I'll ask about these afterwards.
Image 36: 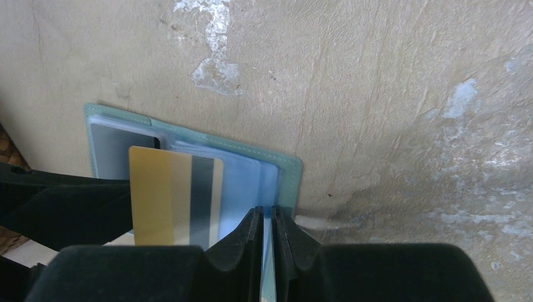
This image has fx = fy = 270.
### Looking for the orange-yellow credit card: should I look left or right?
left

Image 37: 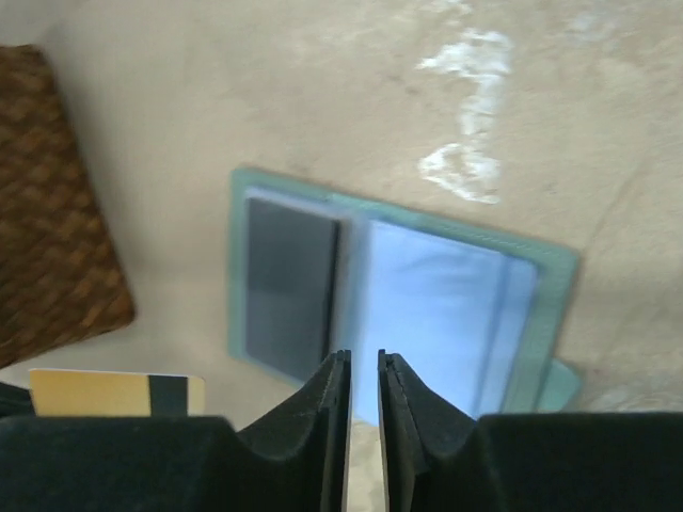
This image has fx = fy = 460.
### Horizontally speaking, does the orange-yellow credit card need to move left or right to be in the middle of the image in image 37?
right

